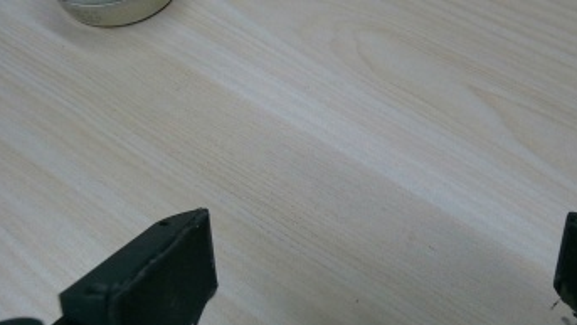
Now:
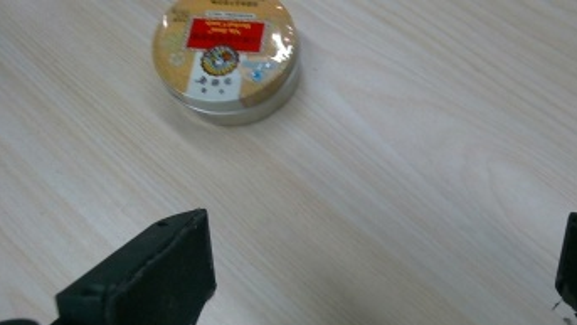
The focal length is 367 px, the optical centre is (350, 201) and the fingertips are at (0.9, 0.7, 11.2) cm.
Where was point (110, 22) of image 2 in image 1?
out of view
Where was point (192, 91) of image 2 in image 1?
out of view
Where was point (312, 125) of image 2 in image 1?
[193, 21]
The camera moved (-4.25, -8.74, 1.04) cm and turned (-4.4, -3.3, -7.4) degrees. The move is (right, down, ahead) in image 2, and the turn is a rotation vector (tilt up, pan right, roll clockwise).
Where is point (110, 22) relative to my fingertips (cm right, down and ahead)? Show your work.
Same point in image 1: out of view, so can't triangulate
Depth by eye ≈ 20.7 cm
Right of the camera ≈ -13.7 cm
Down from the camera ≈ -10.2 cm
From the fingertips = (right, down, depth) − fingertips = (-13.7, -10.2, 20.7) − (0.9, 0.7, 11.2) = (-14.6, -10.9, 9.5) cm
Would closing now pinch that exact spot? no
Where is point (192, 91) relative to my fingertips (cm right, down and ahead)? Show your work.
Same point in image 1: out of view, so can't triangulate
Depth by eye ≈ 16.9 cm
Right of the camera = (x − centre x) × depth / focal length = (192 − 350) × 16.9 / 367 = -7.3 cm
Down from the camera = (y − centre y) × depth / focal length = (91 − 201) × 16.9 / 367 = -5.1 cm
From the fingertips = (right, down, depth) − fingertips = (-7.3, -5.1, 16.9) − (0.9, 0.7, 11.2) = (-8.2, -5.8, 5.7) cm
Would closing now pinch that exact spot? no
